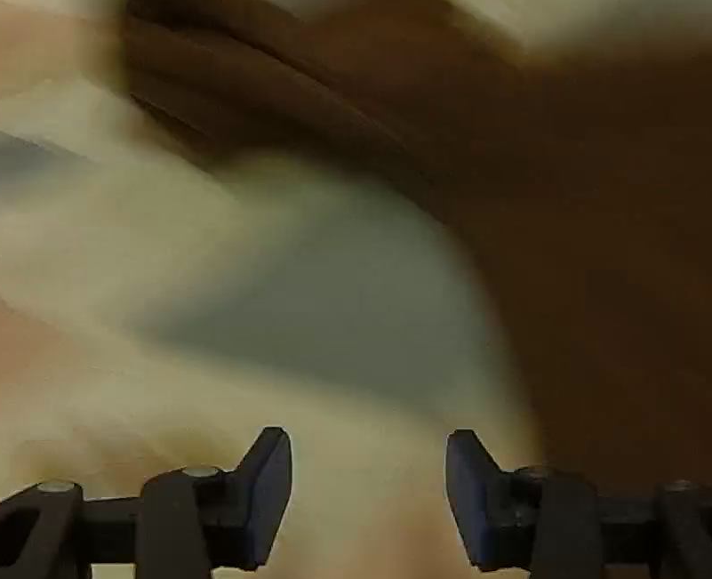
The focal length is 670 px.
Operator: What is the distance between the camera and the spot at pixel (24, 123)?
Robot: Approximately 32.2 centimetres.
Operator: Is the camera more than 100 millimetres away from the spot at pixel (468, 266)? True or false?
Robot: True
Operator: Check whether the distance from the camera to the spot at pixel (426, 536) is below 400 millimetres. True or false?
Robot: True
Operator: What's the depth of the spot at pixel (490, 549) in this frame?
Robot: I'd estimate 9.5 centimetres.
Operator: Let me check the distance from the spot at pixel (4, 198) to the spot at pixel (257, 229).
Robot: Approximately 12.8 centimetres.
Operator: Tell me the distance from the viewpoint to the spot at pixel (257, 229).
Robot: Maybe 26.5 centimetres.
